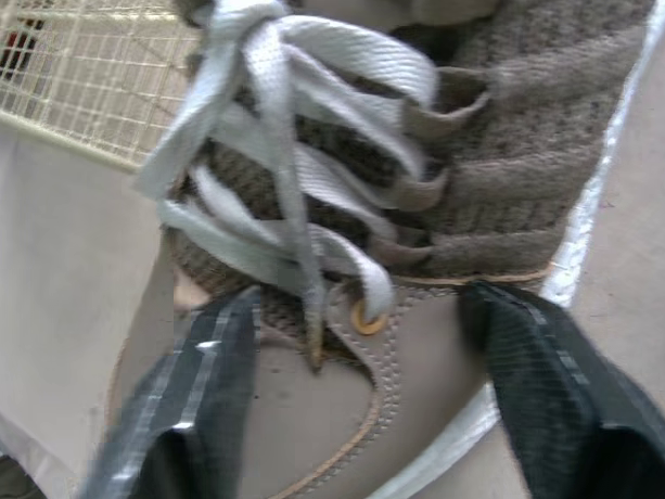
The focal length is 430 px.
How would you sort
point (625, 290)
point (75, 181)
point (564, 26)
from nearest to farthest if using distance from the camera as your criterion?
point (564, 26)
point (625, 290)
point (75, 181)

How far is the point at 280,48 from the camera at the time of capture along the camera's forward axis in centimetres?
8.1

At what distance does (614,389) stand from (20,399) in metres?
0.292

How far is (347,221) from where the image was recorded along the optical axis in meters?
0.095

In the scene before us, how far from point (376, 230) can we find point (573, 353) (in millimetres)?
45

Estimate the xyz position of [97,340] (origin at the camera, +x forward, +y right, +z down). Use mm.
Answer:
(216, -121, 47)

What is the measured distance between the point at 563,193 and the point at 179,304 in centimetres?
9.7

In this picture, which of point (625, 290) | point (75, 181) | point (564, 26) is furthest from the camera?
point (75, 181)

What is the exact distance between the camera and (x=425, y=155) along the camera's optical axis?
0.290ft

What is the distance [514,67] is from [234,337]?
73 mm

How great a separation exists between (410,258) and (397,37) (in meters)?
0.047

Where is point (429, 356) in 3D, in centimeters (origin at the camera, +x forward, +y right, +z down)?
(9.9, 2.3, 2.5)

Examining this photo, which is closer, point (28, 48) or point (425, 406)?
point (425, 406)

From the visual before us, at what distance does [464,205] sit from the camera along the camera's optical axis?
9.0cm

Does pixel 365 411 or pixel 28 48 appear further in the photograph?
pixel 28 48

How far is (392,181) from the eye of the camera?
9.1cm

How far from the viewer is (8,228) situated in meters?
0.272

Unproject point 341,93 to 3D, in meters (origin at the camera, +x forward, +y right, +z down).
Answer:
(0.085, 0.002, -0.031)

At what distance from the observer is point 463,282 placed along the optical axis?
10.1cm

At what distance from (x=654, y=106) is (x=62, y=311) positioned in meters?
0.275

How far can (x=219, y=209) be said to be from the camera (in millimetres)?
99

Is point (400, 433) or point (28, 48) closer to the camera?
point (400, 433)

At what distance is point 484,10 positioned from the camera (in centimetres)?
8.0
